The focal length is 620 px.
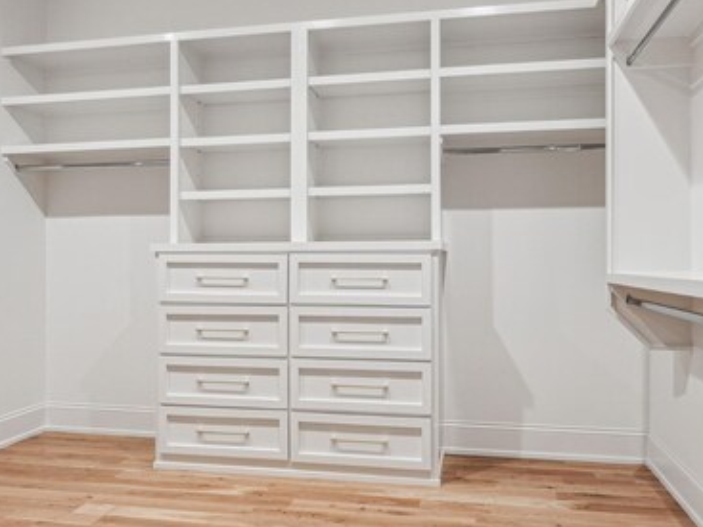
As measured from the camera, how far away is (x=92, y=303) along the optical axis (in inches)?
138

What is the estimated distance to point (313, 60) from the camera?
295 centimetres

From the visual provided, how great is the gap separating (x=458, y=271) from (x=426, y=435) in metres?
0.85

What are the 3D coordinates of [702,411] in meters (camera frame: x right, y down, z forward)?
(1.27, 0.53, 2.26)

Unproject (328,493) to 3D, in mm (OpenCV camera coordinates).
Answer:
(-94, 946, 2608)

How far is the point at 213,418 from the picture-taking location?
2.87m

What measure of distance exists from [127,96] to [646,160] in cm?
237

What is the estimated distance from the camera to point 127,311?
345 centimetres

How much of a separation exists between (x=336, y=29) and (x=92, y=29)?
1544 millimetres

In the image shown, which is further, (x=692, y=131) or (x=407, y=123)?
(x=407, y=123)

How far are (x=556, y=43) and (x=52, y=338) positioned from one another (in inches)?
122

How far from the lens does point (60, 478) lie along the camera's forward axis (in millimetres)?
2798

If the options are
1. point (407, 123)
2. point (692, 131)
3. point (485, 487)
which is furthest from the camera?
point (407, 123)

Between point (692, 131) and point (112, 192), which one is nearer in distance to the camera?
point (692, 131)

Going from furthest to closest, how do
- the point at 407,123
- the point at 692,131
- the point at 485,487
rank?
1. the point at 407,123
2. the point at 485,487
3. the point at 692,131

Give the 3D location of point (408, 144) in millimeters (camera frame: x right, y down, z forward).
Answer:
(284, -587, 3055)

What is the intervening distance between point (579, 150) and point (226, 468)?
7.12ft

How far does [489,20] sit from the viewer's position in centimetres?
273

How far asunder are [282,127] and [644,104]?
5.79 ft

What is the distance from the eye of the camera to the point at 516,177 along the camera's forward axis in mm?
3019

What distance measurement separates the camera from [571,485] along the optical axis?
2649 mm

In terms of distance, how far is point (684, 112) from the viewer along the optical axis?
7.32 ft

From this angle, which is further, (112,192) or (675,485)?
(112,192)
